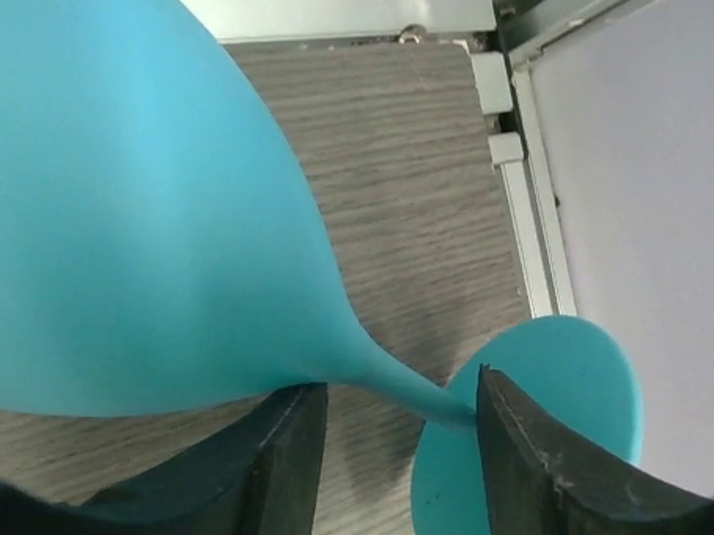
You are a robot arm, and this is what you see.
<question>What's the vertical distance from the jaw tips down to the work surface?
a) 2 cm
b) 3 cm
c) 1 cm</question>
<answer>b) 3 cm</answer>
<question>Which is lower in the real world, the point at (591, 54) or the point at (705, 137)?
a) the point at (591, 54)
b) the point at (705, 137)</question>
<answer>a) the point at (591, 54)</answer>
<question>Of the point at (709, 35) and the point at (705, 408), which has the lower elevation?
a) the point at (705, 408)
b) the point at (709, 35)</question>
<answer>a) the point at (705, 408)</answer>
